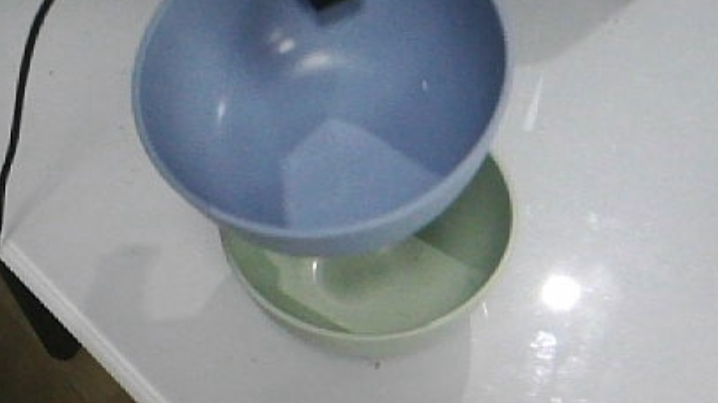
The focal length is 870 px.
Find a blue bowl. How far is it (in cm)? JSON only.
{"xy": [329, 129], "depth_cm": 36.9}
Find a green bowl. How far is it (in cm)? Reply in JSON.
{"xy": [368, 304], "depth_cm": 43.2}
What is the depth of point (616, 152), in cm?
48.0
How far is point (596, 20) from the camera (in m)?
0.531
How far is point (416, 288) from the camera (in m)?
0.434
